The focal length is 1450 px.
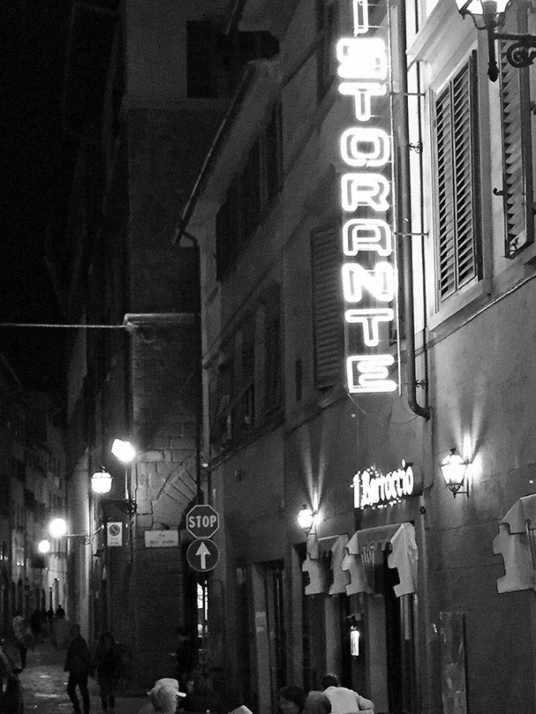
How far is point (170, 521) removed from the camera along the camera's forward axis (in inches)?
1324

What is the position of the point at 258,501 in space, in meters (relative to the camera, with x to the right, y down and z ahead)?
(-0.16, 2.31, 23.12)

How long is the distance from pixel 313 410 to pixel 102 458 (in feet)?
81.5

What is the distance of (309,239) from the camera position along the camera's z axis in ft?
63.3

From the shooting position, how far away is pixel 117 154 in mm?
37418

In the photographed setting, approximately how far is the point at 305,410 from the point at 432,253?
6.39 m

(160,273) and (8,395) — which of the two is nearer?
(160,273)

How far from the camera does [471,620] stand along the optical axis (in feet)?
40.1

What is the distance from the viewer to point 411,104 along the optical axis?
14.2m

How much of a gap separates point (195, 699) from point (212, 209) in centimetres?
1431

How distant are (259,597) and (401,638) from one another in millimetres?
8080

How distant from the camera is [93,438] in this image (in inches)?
1855

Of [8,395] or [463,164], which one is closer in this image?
[463,164]

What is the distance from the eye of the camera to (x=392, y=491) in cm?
1467

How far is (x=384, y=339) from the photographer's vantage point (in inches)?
578

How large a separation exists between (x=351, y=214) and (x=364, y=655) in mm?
5051

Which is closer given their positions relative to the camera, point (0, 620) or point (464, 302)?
point (464, 302)

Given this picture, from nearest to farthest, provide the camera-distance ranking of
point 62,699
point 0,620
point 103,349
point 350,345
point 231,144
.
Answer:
point 350,345, point 231,144, point 62,699, point 103,349, point 0,620

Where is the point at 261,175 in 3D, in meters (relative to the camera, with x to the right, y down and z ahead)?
(-0.09, -2.87, 23.28)

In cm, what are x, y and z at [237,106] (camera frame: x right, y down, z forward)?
(-46, -396, 2341)

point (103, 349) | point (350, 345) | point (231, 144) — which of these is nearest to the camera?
point (350, 345)

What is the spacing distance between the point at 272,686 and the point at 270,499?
287 centimetres

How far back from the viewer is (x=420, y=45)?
13819 millimetres
